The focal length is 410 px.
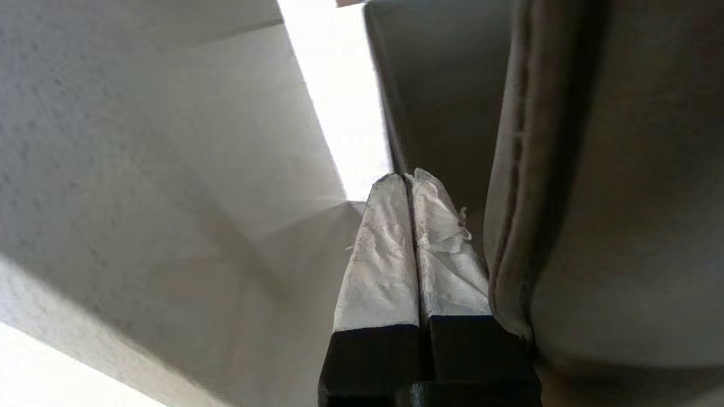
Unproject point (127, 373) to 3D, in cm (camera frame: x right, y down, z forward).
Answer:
(-14.8, 10.8, 25.9)

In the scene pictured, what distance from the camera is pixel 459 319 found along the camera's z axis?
80 millimetres

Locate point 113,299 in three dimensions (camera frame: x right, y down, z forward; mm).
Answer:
(-145, 56, 240)

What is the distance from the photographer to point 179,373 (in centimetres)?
29.1

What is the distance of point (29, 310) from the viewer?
0.204 metres

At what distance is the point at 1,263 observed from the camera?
18.5cm

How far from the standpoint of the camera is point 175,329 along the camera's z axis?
0.288 metres

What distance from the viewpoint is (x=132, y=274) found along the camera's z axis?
10.00 inches

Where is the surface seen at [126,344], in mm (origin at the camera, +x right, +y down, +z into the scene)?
(-144, 87, 251)

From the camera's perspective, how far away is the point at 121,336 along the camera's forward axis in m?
0.246

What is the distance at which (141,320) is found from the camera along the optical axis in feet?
0.849

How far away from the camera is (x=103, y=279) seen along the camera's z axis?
23.4cm
